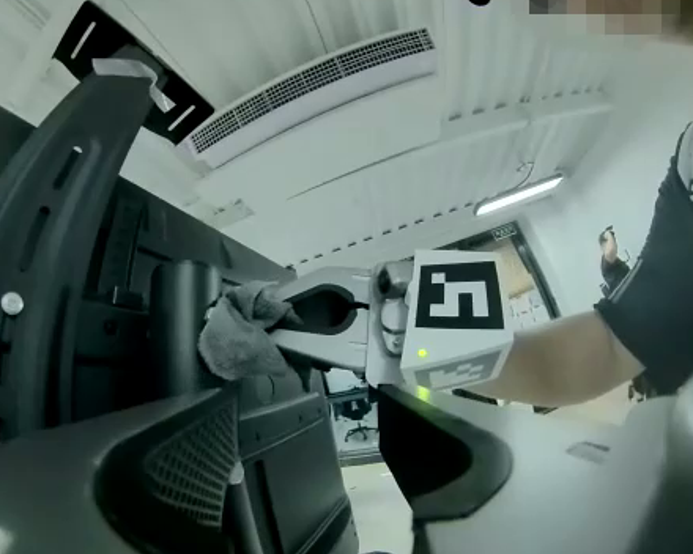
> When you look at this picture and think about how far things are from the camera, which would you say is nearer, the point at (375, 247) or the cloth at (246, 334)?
the cloth at (246, 334)
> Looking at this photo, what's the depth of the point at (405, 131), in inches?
~54.3 inches
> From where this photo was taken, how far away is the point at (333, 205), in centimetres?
~242.1 centimetres
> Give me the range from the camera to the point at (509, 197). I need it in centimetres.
~226.6 centimetres
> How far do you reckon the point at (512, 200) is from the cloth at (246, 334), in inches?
~117.7 inches
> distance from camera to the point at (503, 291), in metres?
~0.136 metres
